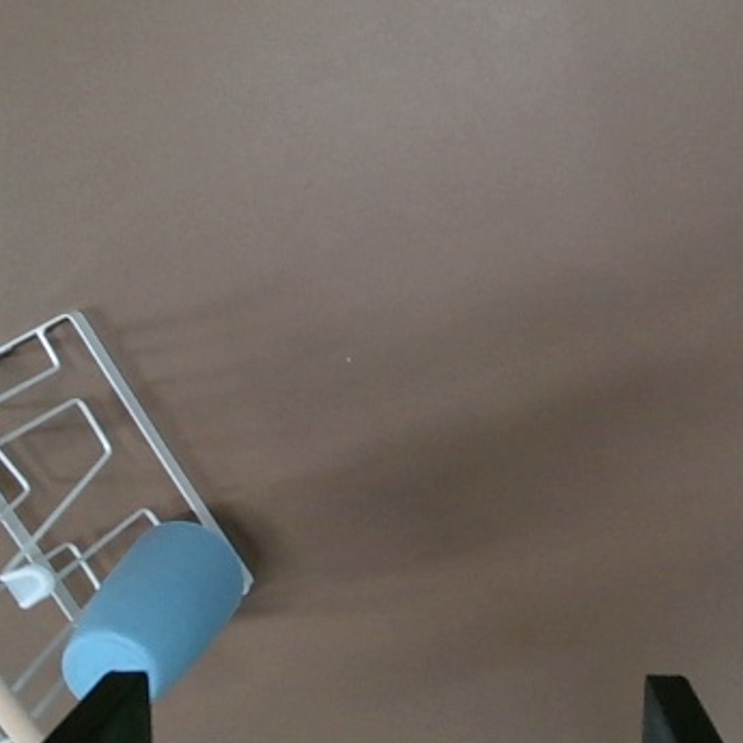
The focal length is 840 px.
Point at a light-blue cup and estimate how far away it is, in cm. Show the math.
Position in the image: (158, 610)
Edges: (104, 582), (199, 656)
Apparent span = √((199 − 104)² + (656 − 582)²) = 120 px
Real span ≈ 6.9 cm
Depth = focal length × real span / apparent span = 840 × 6.9 / 120 = 48.3 cm
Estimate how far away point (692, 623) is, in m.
0.585
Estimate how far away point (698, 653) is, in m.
0.592
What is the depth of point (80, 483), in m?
0.527
